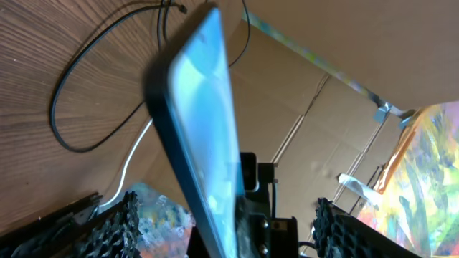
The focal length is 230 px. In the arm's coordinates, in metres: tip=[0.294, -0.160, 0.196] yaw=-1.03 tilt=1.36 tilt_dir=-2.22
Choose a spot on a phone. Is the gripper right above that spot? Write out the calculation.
Phone: pixel (187, 83)
Spot straight below the gripper: (214, 203)
Gap right in the picture ≈ 0.036 m, ignoring height (the point only appears left of the landing spot because of the viewpoint)
Gap up in the picture ≈ 0.024 m
Picture right, in the arm's axes = (cos(yaw), sin(yaw)) = (cos(-1.03), sin(-1.03)) = (0.515, -0.857)
Picture up, in the arm's axes = (-sin(yaw), cos(yaw)) = (0.857, 0.515)
Move = gap right * picture right + gap up * picture up = 0.036 * (0.515, -0.857) + 0.024 * (0.857, 0.515) = (0.039, -0.018) m
Target = tip + move = (0.294, -0.160) + (0.039, -0.018) = (0.333, -0.178) m
Length of the move = sqrt(0.039^2 + (-0.018)^2) = 0.043 m
Lined up (within 0.02 m)? 0.043 >= 0.02, so no
